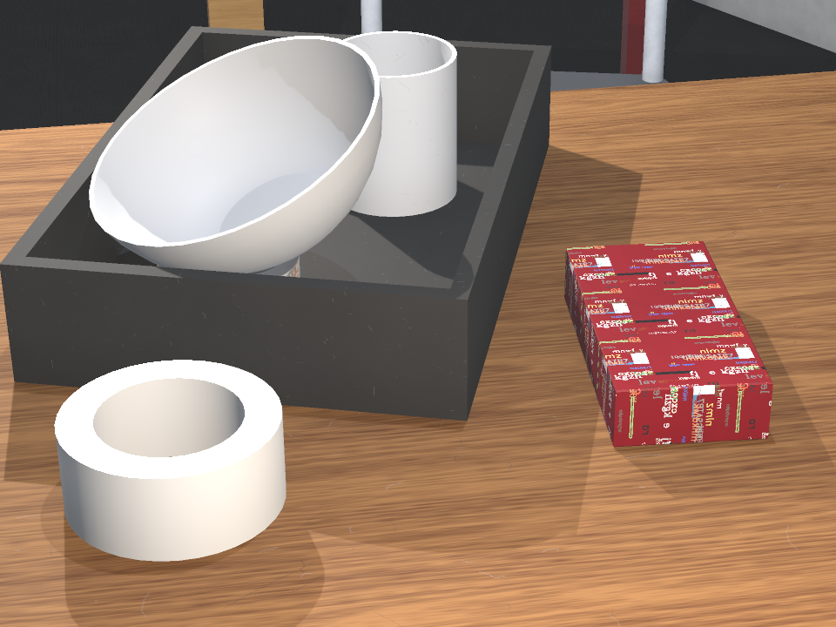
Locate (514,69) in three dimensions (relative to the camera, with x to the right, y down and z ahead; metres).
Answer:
(0.067, -0.171, 1.347)

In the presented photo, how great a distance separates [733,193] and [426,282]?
0.809 ft

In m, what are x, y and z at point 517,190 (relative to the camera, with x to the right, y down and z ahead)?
(0.062, -0.077, 1.208)

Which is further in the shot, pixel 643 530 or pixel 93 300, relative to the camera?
pixel 93 300

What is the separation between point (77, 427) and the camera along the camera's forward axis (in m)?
0.96

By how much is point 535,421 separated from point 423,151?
26.9 cm

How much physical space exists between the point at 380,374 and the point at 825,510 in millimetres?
248

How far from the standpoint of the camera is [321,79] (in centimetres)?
116.6

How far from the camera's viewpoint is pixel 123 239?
1076mm

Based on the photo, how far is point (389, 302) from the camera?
1.03 metres

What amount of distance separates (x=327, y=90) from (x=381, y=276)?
12.1cm

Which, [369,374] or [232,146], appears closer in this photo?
[369,374]

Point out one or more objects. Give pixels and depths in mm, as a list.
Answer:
- box (665,345): 1053 mm

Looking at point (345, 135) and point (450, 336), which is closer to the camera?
point (450, 336)

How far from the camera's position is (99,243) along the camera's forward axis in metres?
1.19

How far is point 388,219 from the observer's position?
4.163 ft

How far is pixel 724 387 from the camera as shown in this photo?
1.02 metres

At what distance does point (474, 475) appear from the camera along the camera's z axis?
100.6 centimetres
